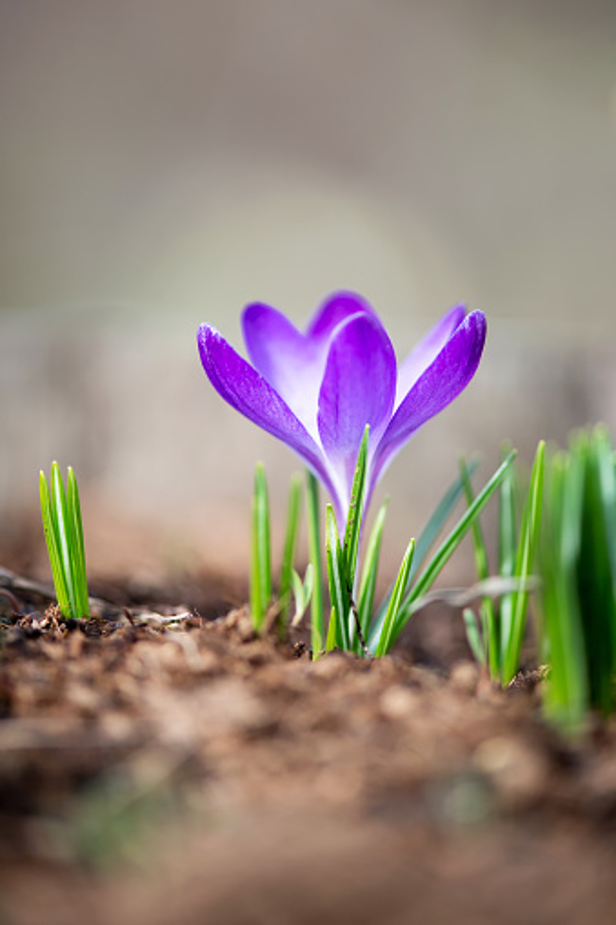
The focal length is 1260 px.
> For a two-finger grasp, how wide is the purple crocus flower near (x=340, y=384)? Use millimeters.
48 mm.
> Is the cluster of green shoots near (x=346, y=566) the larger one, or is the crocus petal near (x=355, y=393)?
The cluster of green shoots.
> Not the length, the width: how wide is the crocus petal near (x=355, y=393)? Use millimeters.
13 mm.
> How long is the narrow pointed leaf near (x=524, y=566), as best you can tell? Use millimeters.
43 mm.
